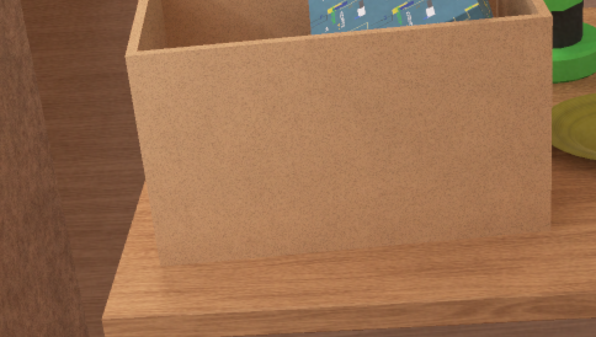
(1) From where the camera is, is the point at x=107, y=265 the more distant one compared to the point at x=371, y=43?
A. Yes
B. No
Solution: A
(2) distance camera the point at x=192, y=246
A. 255 cm
B. 121 cm
Solution: B
(3) Work out how far the point at x=416, y=204 is from the camera's viewpoint.
A. 120 cm
B. 256 cm
C. 1162 cm
D. 545 cm
Solution: A
(4) Find the distance between the point at x=267, y=145 and the camera.
A. 117 cm
B. 75 cm
Solution: A
(5) From where this photo was taken, how far away is the point at x=175, y=100?
A. 74 cm
B. 31 cm
C. 48 cm
D. 114 cm
Solution: D
(6) Distance of the point at x=416, y=204 relative to the point at x=192, y=246?
A. 4 cm
B. 22 cm
C. 13 cm
D. 8 cm
Solution: B
(7) What depth does the camera see the point at x=176, y=231 at?
A. 121 cm
B. 246 cm
C. 59 cm
D. 500 cm
Solution: A
